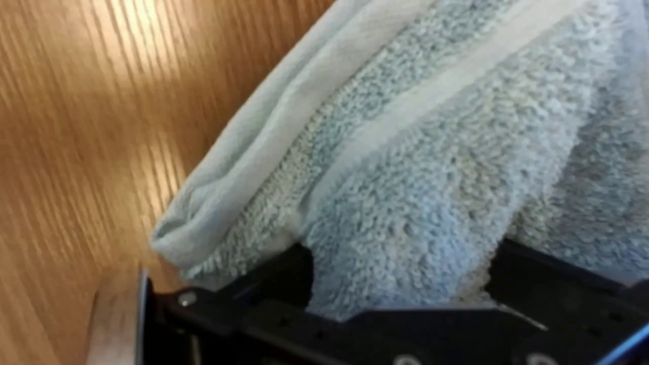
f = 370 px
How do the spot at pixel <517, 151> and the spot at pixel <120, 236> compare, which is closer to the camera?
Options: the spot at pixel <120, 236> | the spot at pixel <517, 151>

the spot at pixel <517, 151>

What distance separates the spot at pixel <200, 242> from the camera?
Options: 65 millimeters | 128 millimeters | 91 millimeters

128 millimeters

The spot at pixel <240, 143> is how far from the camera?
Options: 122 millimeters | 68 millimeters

122 millimeters

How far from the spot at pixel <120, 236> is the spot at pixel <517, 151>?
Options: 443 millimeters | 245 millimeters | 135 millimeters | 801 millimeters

135 millimeters

